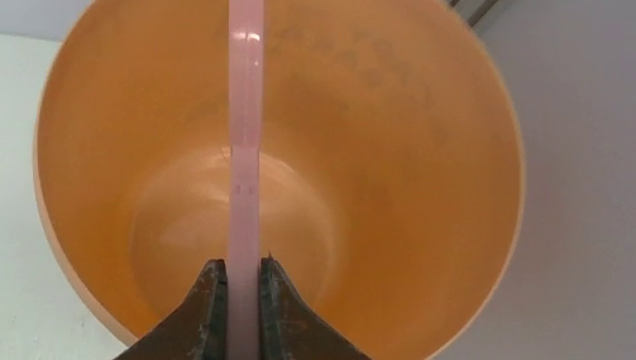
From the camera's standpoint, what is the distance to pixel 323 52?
0.345 meters

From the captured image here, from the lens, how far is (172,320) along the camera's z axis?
9.3 centimetres

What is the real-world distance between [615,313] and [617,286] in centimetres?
1.4

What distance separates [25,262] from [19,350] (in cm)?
7.2

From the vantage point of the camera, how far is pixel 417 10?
31.0 centimetres

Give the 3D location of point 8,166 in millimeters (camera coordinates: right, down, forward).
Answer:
(-271, -13, 442)

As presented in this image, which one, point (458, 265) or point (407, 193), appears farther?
point (407, 193)

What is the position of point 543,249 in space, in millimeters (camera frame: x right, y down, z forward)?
(131, 42, 336)

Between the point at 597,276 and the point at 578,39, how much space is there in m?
0.133

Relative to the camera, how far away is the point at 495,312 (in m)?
0.371

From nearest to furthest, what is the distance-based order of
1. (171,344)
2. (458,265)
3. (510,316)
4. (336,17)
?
1. (171,344)
2. (458,265)
3. (336,17)
4. (510,316)

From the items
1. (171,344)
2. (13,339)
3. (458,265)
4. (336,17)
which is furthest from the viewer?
(13,339)

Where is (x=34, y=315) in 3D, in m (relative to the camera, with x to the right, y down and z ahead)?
(-0.232, 0.111, 0.411)

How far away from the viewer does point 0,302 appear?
407 millimetres

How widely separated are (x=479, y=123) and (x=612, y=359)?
13.4 centimetres

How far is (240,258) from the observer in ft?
0.400

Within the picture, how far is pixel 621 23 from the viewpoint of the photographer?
30.0 centimetres

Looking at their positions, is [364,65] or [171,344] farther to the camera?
[364,65]

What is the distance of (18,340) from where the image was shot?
15.82 inches

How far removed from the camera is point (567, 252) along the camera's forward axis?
12.45 inches

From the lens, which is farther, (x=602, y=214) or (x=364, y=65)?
(x=364, y=65)

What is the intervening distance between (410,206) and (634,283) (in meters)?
0.120

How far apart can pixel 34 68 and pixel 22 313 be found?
22.6 centimetres
